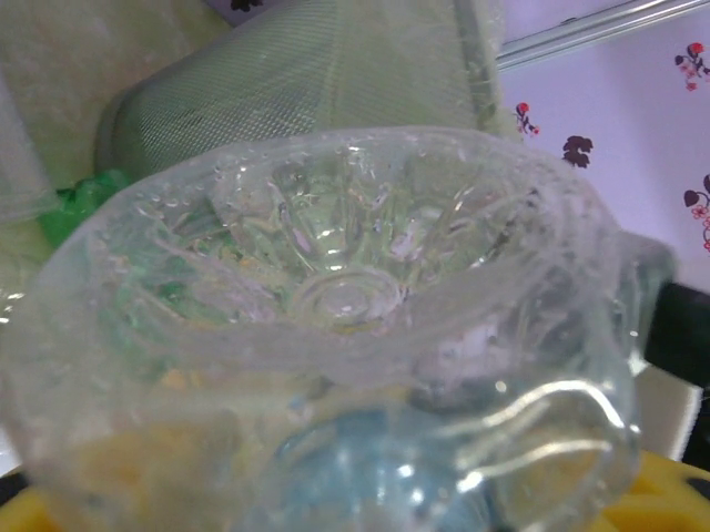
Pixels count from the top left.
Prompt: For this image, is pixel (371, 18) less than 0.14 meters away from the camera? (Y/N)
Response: N.

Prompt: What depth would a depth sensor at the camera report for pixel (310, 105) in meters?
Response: 0.255 meters.

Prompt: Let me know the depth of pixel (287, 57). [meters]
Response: 0.262 meters.

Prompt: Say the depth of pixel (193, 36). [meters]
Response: 0.464 meters.

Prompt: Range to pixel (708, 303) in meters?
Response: 0.113 meters.

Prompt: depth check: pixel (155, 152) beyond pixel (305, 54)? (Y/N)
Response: Y.

